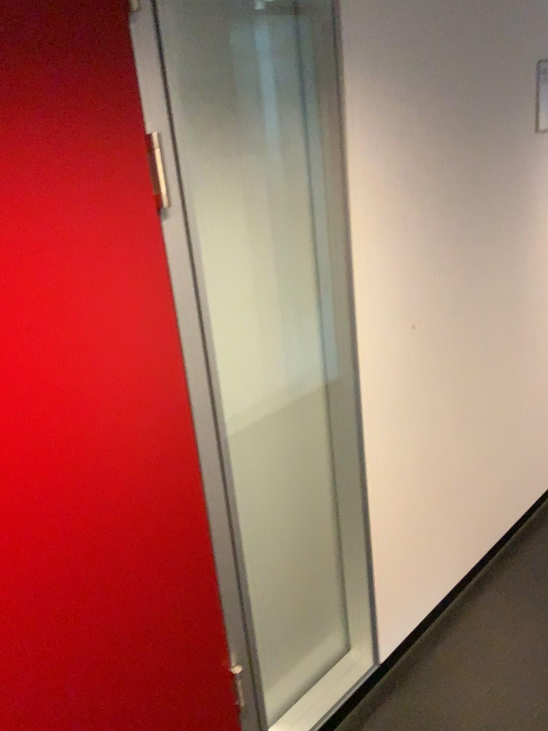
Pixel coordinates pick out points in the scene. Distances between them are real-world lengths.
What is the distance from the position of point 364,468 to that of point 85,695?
86 cm

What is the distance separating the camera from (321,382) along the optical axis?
5.53ft

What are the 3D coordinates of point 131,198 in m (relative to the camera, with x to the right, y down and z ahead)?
(-0.24, -0.28, 1.07)

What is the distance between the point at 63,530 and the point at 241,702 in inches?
27.7

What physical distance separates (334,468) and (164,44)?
1110 millimetres

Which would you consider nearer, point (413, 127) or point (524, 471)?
point (413, 127)

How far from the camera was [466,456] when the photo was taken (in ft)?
7.05

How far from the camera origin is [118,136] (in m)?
1.04

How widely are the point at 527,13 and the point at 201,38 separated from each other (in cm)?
124

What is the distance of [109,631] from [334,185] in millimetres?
1043

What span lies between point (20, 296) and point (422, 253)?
1.12 metres

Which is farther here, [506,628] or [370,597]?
[506,628]

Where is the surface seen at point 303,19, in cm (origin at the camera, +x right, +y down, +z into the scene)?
(6, -74, 138)

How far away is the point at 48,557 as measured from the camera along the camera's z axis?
108 centimetres

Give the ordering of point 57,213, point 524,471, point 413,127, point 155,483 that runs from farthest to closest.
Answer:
1. point 524,471
2. point 413,127
3. point 155,483
4. point 57,213

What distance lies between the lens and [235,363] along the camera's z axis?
4.74 ft

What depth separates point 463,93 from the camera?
174 cm

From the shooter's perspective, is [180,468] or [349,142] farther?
[349,142]

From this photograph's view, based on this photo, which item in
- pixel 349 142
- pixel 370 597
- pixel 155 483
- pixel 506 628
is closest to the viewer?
pixel 155 483

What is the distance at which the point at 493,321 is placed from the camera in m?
2.11

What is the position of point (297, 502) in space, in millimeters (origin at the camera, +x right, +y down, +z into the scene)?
(61, 359, 1723)

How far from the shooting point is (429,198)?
1722mm

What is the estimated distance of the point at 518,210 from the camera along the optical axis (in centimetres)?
209
